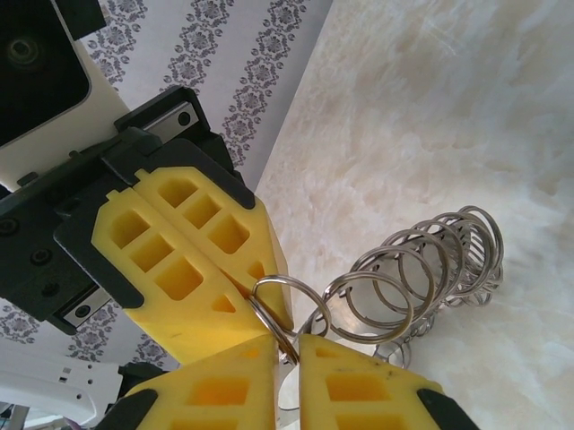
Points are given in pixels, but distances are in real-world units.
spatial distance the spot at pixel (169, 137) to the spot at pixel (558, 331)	7.5 inches
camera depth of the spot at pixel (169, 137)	5.9 inches
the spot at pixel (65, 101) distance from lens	4.1 inches
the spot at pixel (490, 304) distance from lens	7.4 inches
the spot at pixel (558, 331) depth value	6.1 inches
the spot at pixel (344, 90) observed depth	18.5 inches
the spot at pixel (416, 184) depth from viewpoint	10.8 inches
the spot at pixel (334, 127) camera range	18.1 inches
